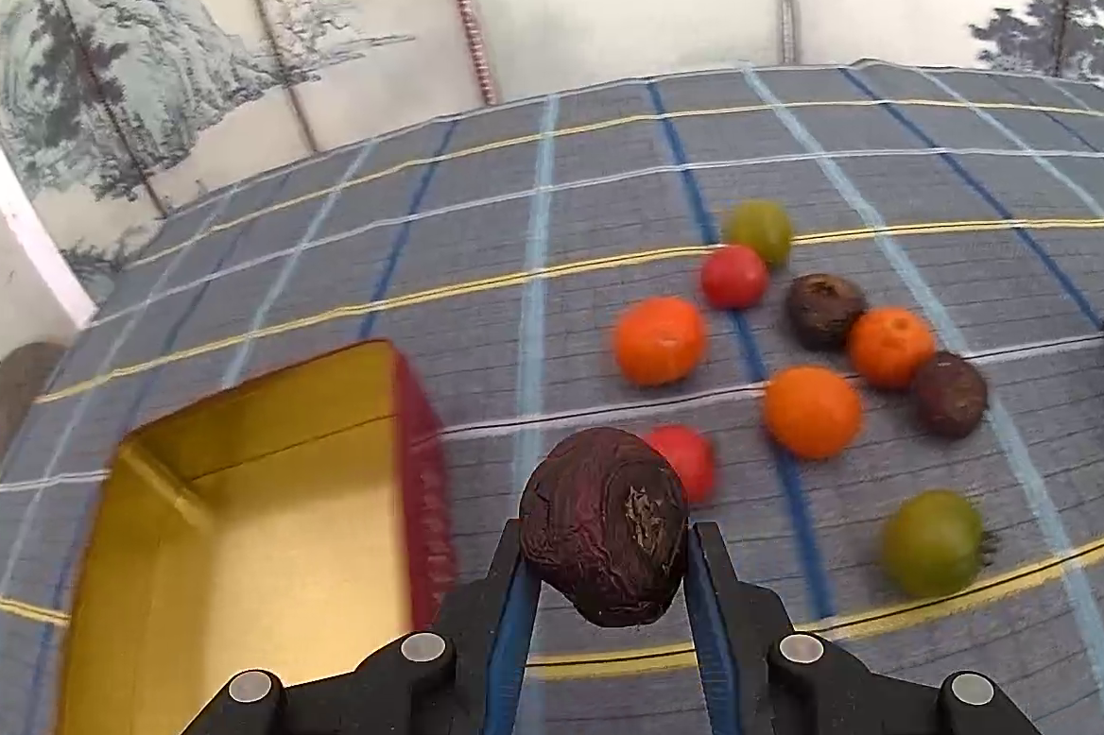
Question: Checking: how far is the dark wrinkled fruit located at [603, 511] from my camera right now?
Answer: 10.1cm

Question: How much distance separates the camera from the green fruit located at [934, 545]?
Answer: 15.5cm

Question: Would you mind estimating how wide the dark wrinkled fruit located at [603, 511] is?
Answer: 3.6cm

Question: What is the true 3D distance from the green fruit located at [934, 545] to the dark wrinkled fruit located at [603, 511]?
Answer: 11.8cm

